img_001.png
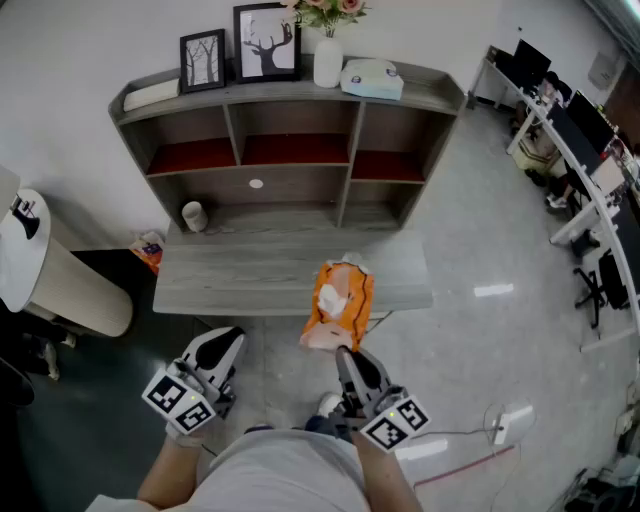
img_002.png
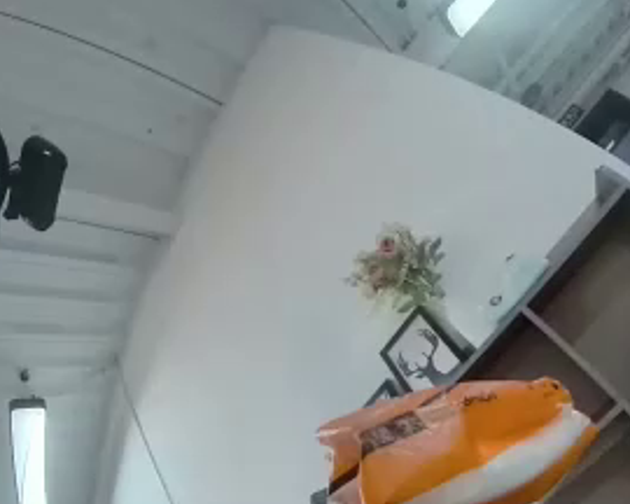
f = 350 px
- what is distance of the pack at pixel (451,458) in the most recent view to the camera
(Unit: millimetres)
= 90
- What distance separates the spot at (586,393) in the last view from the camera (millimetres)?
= 473
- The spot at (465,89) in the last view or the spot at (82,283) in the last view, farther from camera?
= spot at (82,283) in the last view
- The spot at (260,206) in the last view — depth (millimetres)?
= 1326
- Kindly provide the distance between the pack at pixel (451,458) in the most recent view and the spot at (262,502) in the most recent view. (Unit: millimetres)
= 1200
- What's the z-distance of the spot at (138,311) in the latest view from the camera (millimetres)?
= 2015
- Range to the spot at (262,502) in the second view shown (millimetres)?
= 992
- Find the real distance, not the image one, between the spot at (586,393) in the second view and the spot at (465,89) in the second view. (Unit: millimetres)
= 767
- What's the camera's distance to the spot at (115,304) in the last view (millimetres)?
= 2032
